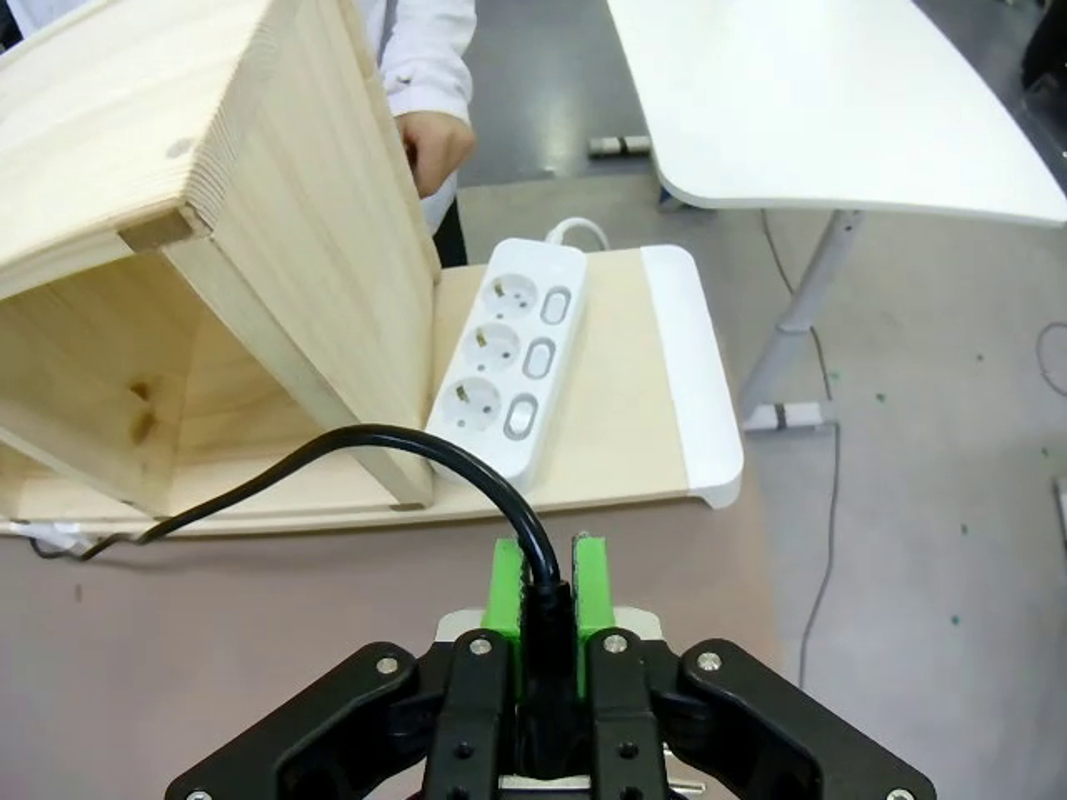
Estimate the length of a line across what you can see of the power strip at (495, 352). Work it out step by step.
Actual size: about 7.6 cm
Edges: (458, 340), (563, 374)
Size in the image = sqrt((563 - 458)^2 + (374 - 340)^2) = 110 px
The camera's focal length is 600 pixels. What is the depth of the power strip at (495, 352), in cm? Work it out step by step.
Distance from the camera = focal length * actual size / size in the image = 600 * 7.6 / 110 = 41.5 cm
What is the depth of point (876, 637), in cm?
117.2
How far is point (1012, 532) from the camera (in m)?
1.22
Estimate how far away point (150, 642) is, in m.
0.41
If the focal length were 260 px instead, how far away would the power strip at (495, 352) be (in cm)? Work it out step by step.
Distance from the camera = focal length * actual size / size in the image = 260 * 7.6 / 110 = 18.0 cm
